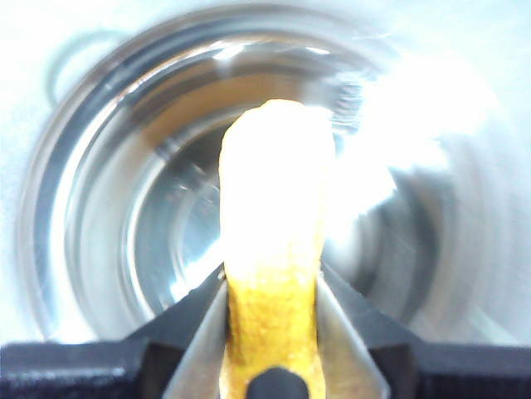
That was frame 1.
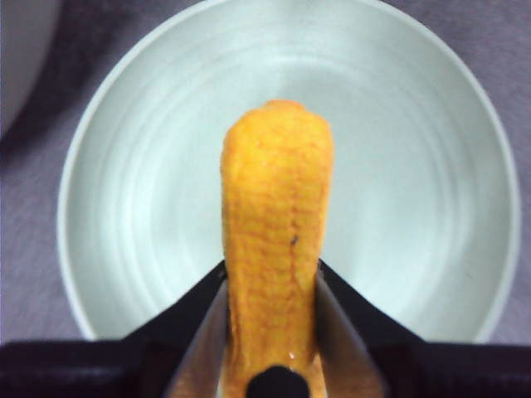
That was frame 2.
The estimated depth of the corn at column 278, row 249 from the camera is 102 millimetres.
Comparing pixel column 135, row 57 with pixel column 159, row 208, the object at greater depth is pixel column 159, row 208.
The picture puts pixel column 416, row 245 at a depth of 195 millimetres.
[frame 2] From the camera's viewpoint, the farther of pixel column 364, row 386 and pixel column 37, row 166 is pixel column 37, row 166.
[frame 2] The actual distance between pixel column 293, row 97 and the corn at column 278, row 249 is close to 101 millimetres.
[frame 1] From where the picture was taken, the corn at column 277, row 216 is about 111 millimetres away.
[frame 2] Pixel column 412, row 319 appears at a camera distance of 197 millimetres.
